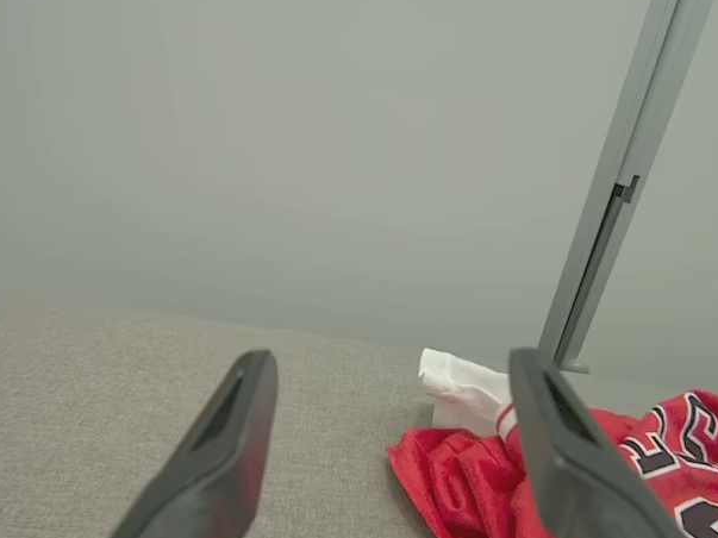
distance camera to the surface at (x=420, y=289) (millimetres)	762
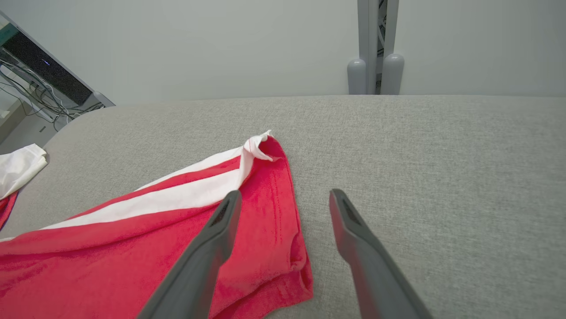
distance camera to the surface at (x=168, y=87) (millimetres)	702
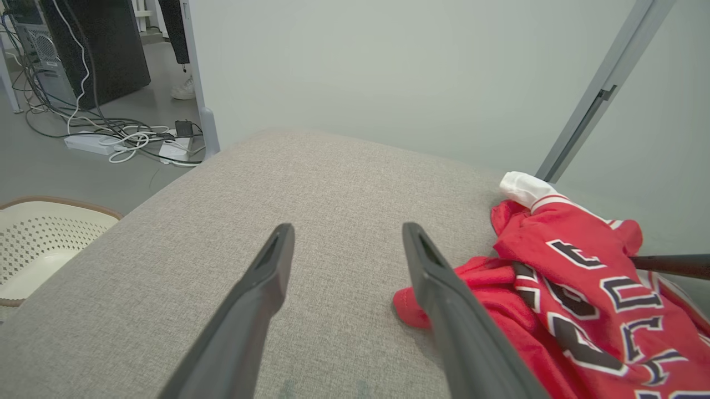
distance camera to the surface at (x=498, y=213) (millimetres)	307
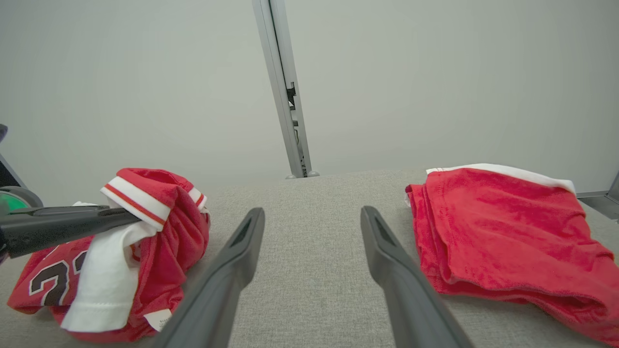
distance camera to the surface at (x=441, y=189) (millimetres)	231
